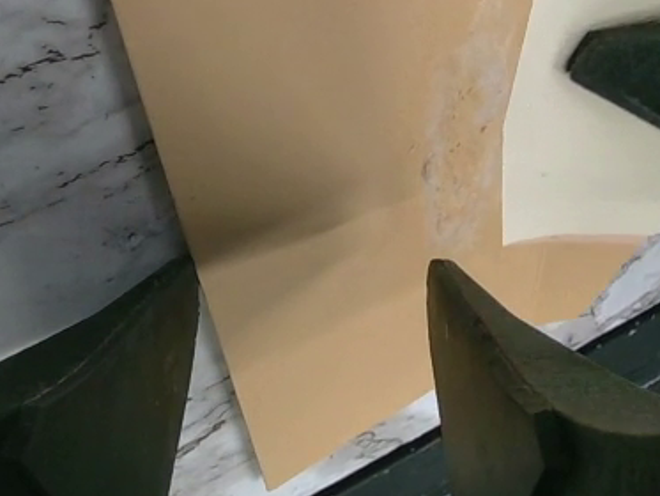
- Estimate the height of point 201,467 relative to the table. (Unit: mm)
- ~0 millimetres
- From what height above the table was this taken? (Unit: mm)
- ~106 millimetres
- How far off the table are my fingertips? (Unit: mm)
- ~15 millimetres
